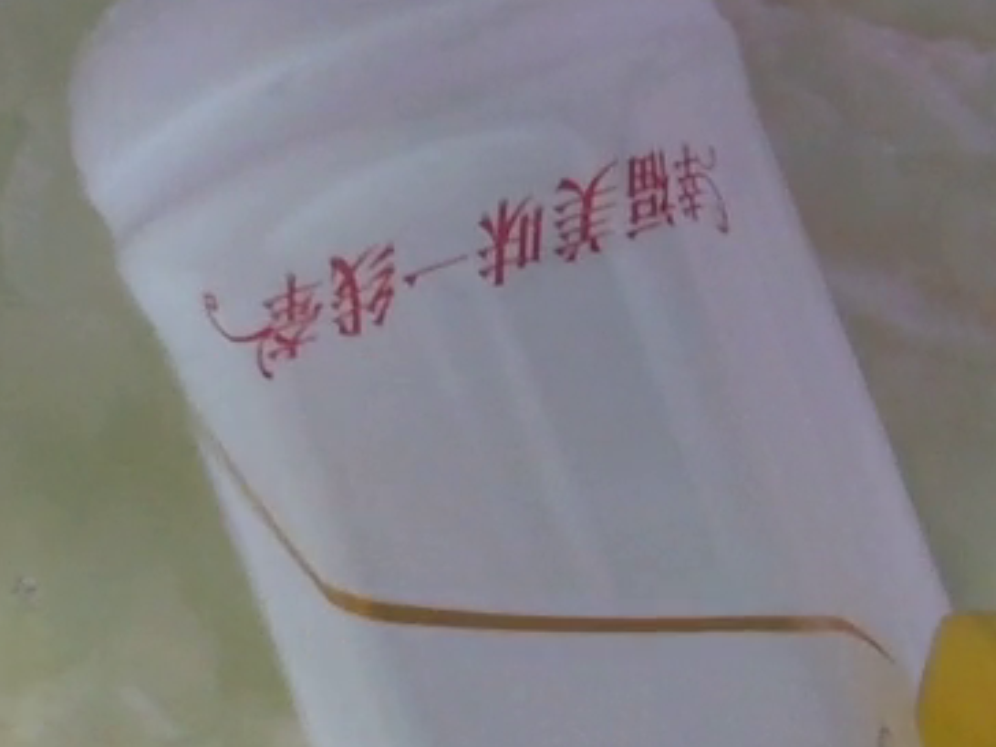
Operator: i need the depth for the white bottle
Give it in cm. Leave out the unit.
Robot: 8.9
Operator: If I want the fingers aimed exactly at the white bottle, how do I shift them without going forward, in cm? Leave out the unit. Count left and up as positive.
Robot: -0.2, +3.5
